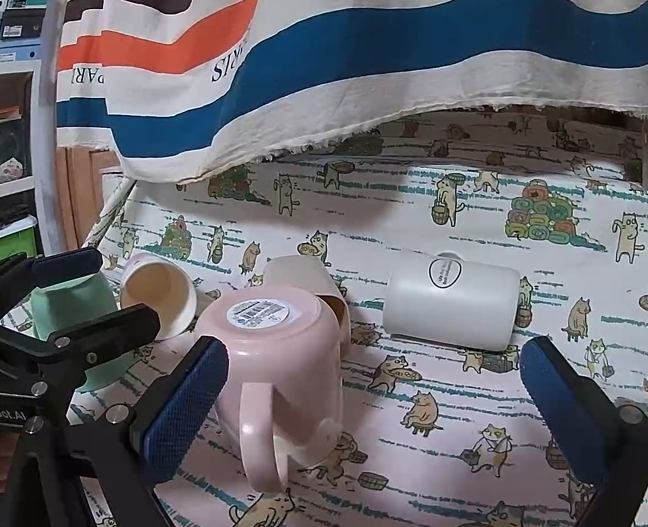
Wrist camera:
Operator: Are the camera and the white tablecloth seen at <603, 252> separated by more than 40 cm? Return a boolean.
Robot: false
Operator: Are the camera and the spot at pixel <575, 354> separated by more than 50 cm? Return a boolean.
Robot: false
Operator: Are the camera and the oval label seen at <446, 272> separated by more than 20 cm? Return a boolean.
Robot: true
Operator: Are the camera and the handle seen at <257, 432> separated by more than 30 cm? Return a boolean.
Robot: false
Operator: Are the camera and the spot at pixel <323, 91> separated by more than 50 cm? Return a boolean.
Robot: false
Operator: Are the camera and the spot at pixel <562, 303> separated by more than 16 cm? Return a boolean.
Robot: true
